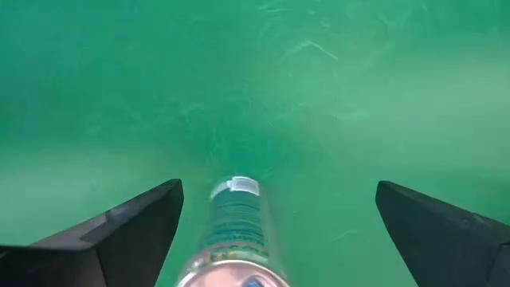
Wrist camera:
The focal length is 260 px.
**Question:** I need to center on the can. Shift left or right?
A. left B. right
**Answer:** A. left

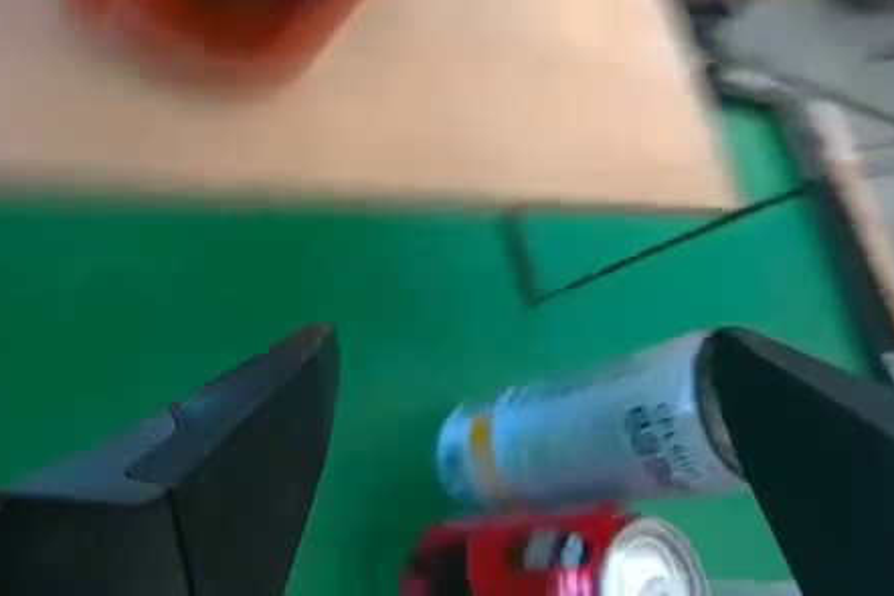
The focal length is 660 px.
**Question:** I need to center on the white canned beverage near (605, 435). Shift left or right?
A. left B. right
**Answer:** B. right

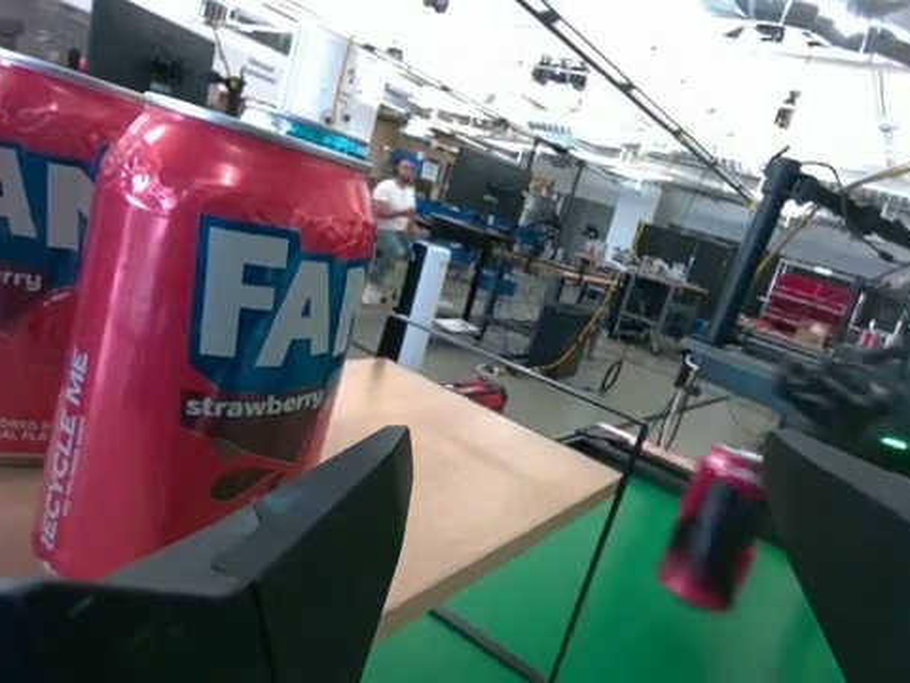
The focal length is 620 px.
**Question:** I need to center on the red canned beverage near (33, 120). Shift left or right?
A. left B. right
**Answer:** A. left

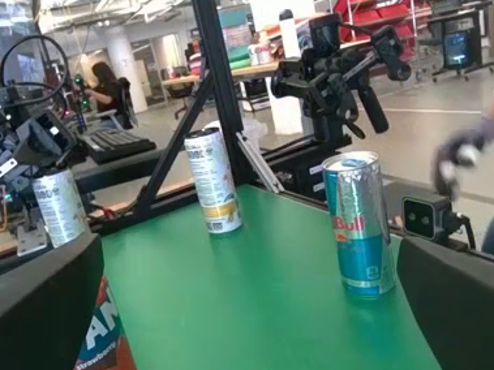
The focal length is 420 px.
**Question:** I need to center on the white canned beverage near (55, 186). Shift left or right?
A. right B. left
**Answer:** B. left

